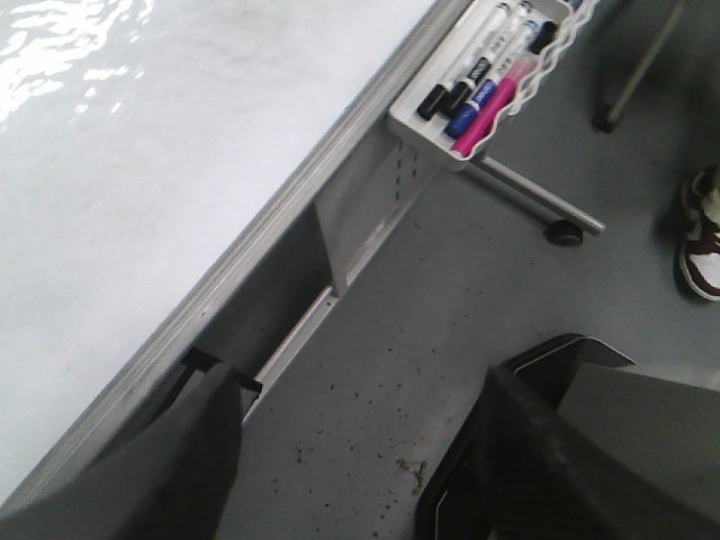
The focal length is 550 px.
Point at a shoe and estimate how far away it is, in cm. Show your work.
Pixel: (702, 226)
Edge pixels: (699, 174), (699, 295)
Size in the image = 295 - 174 = 121 px
Real size ≈ 24.2 cm
Depth = focal length × real size / size in the image = 550 × 24.2 / 121 = 110.0 cm
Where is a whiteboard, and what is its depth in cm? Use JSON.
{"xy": [135, 169], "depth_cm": 24.8}
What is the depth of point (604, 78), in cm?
128.5
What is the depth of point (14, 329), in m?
0.231
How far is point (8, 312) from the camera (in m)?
0.228
